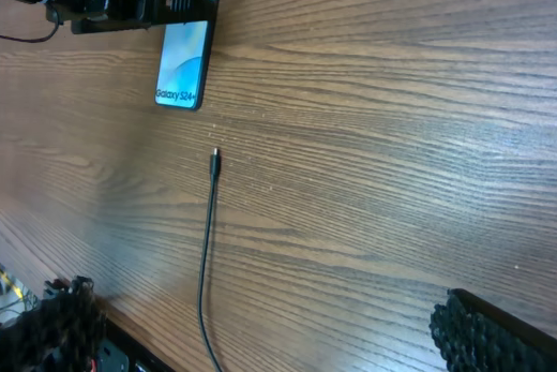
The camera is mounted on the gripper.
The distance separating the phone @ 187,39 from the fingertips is 35.9 cm.
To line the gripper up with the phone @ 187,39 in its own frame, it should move 10.0 cm left and 5.1 cm up.
